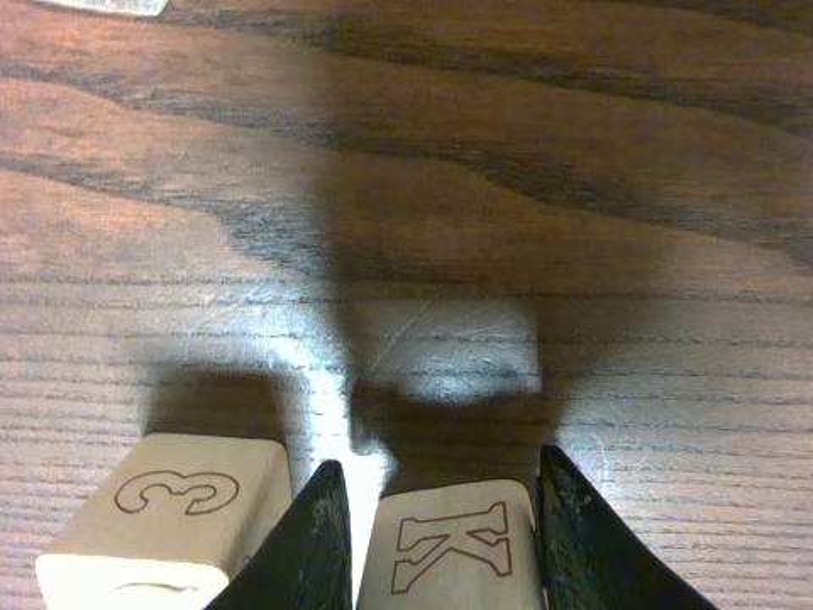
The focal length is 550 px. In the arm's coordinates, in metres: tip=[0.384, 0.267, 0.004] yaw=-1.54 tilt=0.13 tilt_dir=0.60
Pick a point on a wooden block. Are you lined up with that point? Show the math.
Wooden block: pixel (451, 558)
Going straight down, the gripper lands at: (426, 504)
Error right in the picture ≈ 0.005 m
Error up in the picture ≈ 0.000 m
Picture right, in the arm's axes = (cos(yaw), sin(yaw)) = (cos(-1.54), sin(-1.54)) = (0.031, -1.000)
Picture up, in the arm's axes = (-sin(yaw), cos(yaw)) = (1.000, 0.031)
Move = error right × picture right + error up × picture up = 0.005 × (0.031, -1.000) + 0.000 × (1.000, 0.031) = (0.000, -0.005) m
Target = tip + move = (0.384, 0.267) + (0.000, -0.005) = (0.384, 0.262) m
Distance to move = √(0.000² + (-0.005)²) = 0.005 m
Lined up (within 0.02 m)? 0.005 < 0.02, so yes
